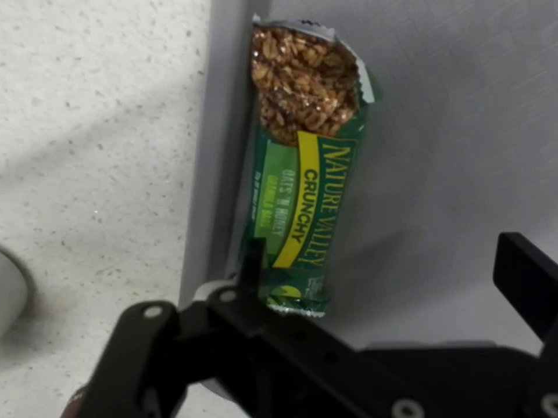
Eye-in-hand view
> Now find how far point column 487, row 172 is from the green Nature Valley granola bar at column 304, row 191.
9.2 centimeters.
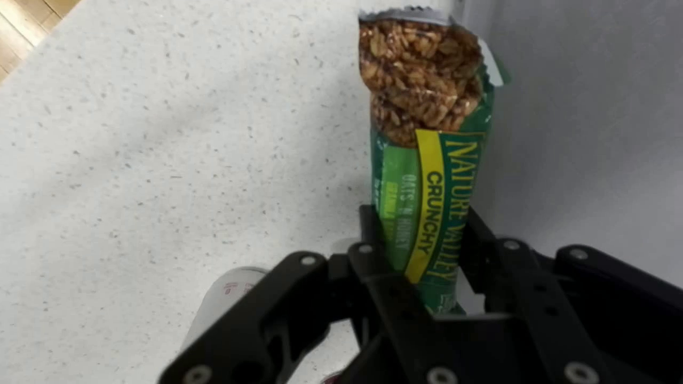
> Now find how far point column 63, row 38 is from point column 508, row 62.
21.5 centimeters.
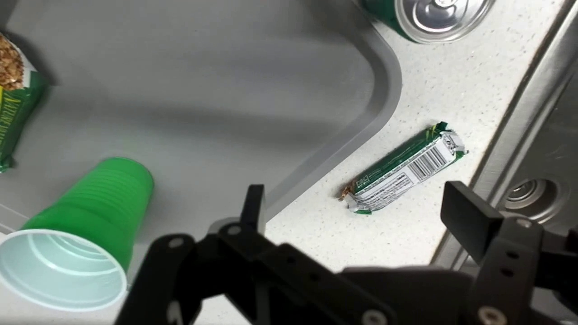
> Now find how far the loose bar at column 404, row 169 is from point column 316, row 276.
26.2 centimeters.
